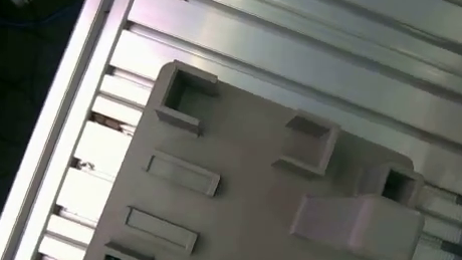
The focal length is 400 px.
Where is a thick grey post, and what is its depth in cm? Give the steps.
Pixel: (358, 226)
Edges: (348, 251), (368, 193)
Size in the image = √((368 − 348)² + (251 − 193)²) = 61 px
Actual size ≈ 2.7 cm
Depth = focal length × actual size ÷ size in the image = 400 × 2.7 ÷ 61 = 17.7 cm
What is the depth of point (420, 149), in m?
0.325
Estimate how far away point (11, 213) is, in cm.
31.2
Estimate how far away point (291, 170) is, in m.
0.300
